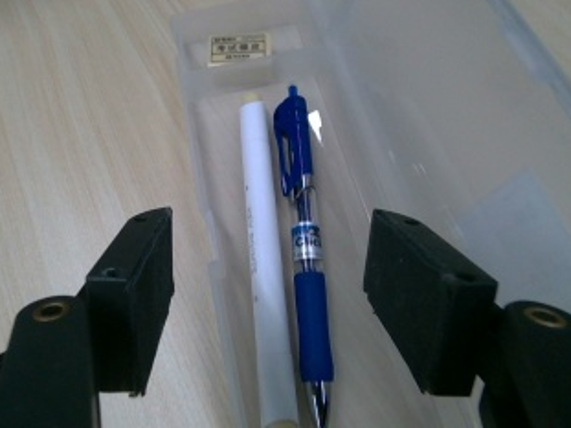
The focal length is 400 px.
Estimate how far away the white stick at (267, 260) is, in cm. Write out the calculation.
True size ≈ 1.2 cm
Edge pixels: (250, 262), (279, 260)
Apparent size = √((279 - 250)² + (262 - 260)²) = 29 px
Distance from the camera = focal length · true size / apparent size = 400 · 1.2 / 29 = 16.6 cm
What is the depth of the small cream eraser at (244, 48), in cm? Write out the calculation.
True size ≈ 3.0 cm
Edge pixels: (210, 51), (269, 46)
Apparent size = √((269 - 210)² + (51 - 46)²) = 59 px
Distance from the camera = focal length · true size / apparent size = 400 · 3.0 / 59 = 20.3 cm
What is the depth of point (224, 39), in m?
0.208
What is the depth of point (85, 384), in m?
0.052
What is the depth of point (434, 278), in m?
0.072
